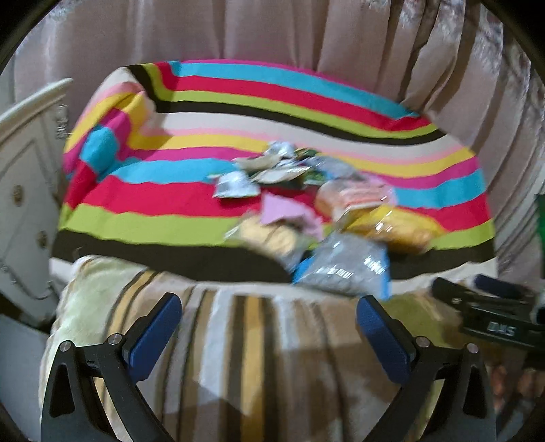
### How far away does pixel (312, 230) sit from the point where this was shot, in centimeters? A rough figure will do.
25 cm

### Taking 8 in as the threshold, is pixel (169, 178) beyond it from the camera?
yes

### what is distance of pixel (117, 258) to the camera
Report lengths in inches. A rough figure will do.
7 in

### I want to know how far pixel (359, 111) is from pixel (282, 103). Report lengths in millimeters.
242 mm

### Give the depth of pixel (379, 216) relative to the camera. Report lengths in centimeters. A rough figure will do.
21 cm

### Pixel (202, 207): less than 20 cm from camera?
no

